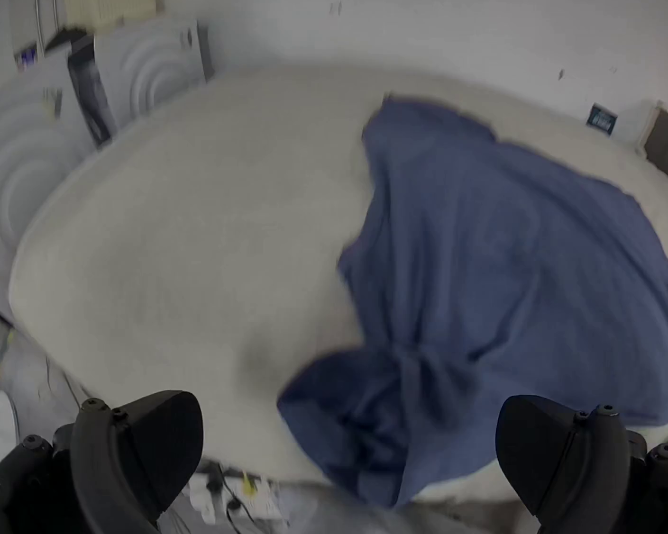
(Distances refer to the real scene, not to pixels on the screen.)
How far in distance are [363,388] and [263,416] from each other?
0.076m

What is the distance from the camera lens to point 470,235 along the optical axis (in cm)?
25.8

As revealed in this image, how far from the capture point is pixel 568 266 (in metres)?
0.236

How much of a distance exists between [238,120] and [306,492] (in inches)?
23.11

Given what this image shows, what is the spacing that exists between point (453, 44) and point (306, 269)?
1.133 meters

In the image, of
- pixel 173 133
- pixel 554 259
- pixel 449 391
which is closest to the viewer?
pixel 449 391

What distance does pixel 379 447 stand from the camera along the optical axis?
0.153 metres

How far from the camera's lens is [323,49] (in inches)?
35.71

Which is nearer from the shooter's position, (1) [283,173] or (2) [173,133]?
(1) [283,173]

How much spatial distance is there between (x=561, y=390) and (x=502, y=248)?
157mm

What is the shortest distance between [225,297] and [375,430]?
16.5 centimetres

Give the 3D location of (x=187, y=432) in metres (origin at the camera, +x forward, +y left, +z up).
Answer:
(0.071, 0.050, -0.055)

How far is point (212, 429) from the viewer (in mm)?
165

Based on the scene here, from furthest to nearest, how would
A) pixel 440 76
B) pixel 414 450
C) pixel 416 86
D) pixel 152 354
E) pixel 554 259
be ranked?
pixel 440 76 > pixel 416 86 > pixel 554 259 > pixel 152 354 > pixel 414 450

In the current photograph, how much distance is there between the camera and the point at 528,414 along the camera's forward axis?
6.0 centimetres

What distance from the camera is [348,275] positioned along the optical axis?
0.239 metres

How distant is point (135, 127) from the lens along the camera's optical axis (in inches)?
21.07

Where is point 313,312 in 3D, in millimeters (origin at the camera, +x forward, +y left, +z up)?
(222, 17, -37)

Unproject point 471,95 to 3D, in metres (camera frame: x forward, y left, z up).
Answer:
(0.648, -0.415, 0.529)

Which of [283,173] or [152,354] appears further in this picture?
[283,173]

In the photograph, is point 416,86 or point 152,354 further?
point 416,86

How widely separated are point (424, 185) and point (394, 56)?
95.8 centimetres

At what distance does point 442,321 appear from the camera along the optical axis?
0.680 feet
